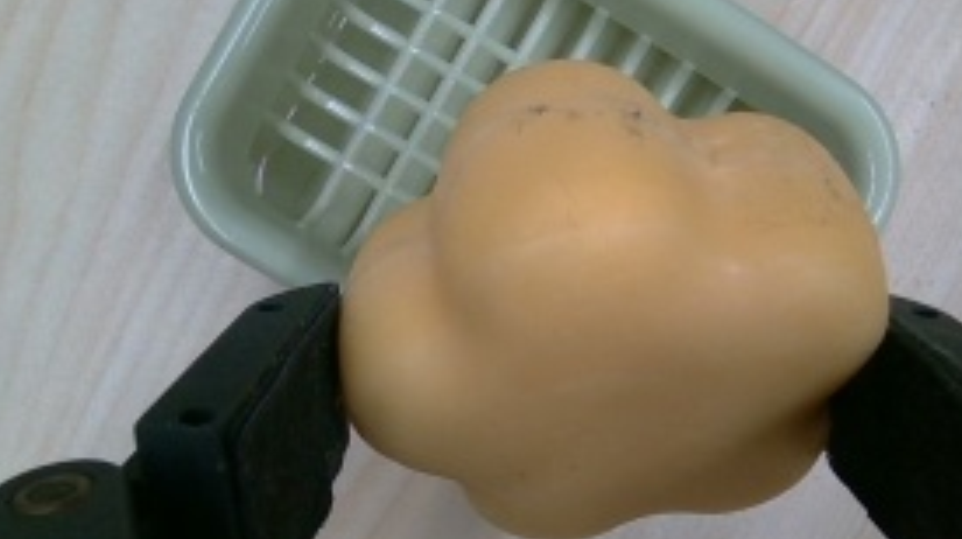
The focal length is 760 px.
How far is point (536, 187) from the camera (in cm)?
7.2
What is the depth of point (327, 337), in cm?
9.1
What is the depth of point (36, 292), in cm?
16.4
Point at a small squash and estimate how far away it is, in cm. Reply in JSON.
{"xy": [617, 302], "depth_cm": 7.2}
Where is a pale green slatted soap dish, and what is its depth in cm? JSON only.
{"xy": [397, 8], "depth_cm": 15.5}
